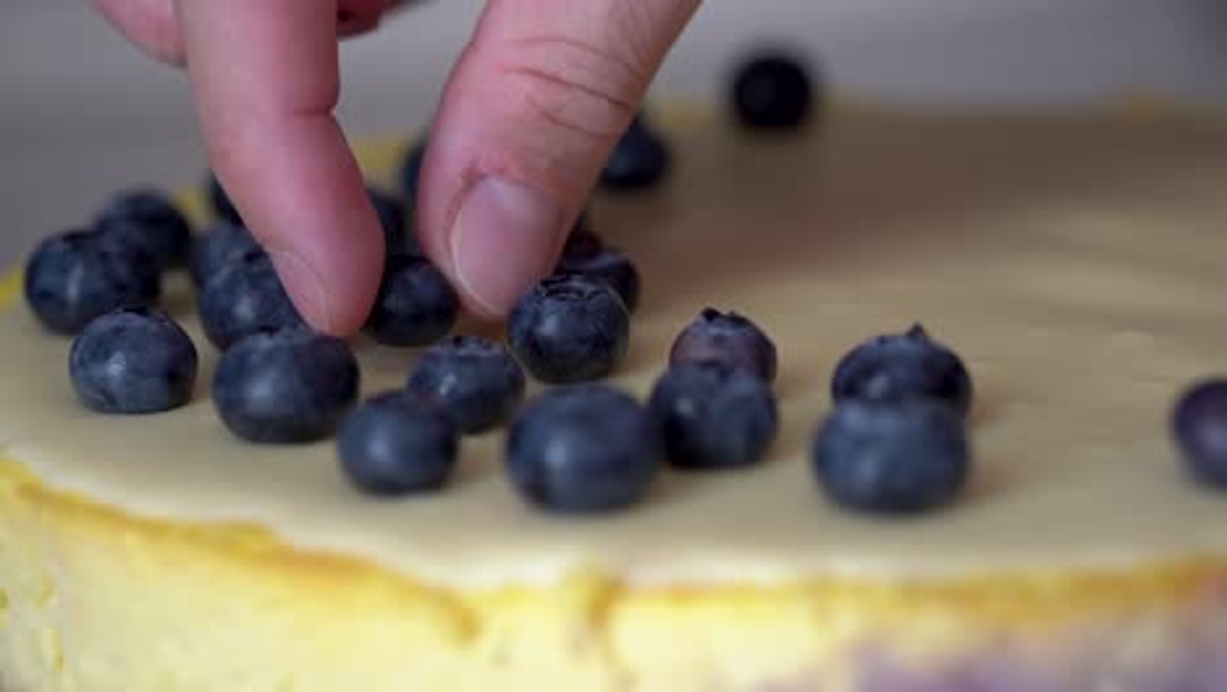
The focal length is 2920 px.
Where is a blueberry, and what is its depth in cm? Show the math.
Location: (892, 454)
Endpoints: (814, 457), (968, 454)
Size in pixels = sqrt((968 - 814)^2 + (457 - 454)^2) = 154 px
True size: about 1.6 cm
Depth = focal length * true size / size in pixels = 2920 * 1.6 / 154 = 30.3 cm
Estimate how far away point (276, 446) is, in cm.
33.3
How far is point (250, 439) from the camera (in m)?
0.333
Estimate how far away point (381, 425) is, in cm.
31.1
